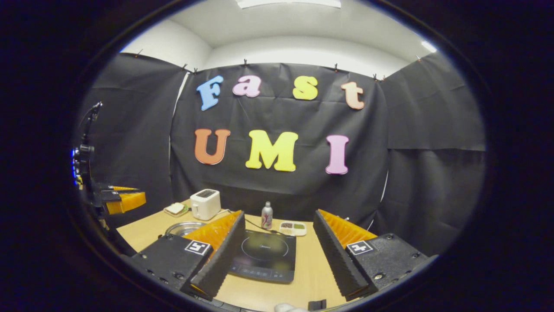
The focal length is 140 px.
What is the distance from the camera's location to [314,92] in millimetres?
1001

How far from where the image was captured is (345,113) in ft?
3.130

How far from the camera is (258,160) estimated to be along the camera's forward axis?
1018 millimetres

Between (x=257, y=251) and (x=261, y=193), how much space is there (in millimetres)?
532

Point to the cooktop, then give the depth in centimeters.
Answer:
(264,251), 47.0 centimeters

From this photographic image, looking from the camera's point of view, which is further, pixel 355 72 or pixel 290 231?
pixel 355 72

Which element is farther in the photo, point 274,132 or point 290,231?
point 274,132

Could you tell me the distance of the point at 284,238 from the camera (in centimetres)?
58.6

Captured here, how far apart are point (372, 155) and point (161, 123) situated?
176.0 cm

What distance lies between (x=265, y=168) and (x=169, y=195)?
959 mm

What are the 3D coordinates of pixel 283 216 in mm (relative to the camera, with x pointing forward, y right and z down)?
(956, 39, 479)

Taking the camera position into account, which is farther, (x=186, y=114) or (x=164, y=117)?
(x=186, y=114)

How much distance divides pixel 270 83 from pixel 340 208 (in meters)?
1.283

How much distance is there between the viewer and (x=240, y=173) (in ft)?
3.303

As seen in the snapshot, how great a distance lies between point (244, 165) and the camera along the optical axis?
1013 mm

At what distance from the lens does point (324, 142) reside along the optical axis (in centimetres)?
98.2

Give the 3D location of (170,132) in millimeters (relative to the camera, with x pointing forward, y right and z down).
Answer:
(998, -1008, -284)

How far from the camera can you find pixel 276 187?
97.3cm
